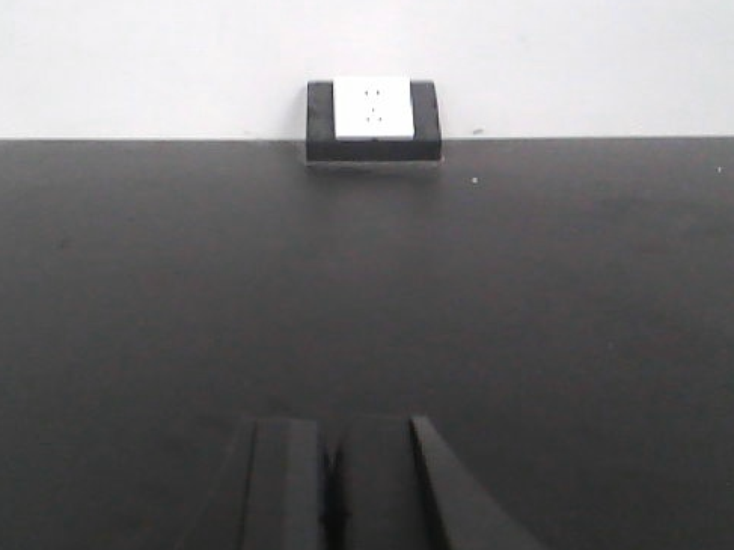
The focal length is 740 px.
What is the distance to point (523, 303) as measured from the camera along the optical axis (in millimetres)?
526

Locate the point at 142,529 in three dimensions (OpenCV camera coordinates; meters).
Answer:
(-0.100, 0.114, 0.330)

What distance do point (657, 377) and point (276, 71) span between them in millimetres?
561

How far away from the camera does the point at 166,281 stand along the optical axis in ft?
1.791

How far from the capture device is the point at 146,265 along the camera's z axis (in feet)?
1.856

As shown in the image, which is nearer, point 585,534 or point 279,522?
point 279,522

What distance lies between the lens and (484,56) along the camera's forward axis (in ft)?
2.787

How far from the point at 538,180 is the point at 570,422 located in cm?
39.7

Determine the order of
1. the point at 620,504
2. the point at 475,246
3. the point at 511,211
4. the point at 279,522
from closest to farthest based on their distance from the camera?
the point at 279,522, the point at 620,504, the point at 475,246, the point at 511,211

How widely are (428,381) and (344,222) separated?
248 mm

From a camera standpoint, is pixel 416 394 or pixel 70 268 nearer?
pixel 416 394

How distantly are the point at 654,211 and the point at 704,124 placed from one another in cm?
27.9

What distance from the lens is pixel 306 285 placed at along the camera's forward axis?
544 mm

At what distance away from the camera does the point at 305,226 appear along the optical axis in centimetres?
64.1

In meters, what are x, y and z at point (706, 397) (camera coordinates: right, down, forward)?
(0.190, 0.069, 0.432)

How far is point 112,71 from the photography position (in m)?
0.832

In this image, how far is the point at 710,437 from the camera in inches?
15.80

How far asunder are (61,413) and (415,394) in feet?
0.643

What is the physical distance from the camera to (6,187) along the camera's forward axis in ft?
2.335

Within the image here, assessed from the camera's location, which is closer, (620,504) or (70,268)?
(620,504)

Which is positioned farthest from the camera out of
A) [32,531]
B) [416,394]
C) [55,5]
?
[55,5]

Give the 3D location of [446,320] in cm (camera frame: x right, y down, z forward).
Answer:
(5.3, 3.1, 50.4)

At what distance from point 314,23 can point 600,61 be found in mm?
325
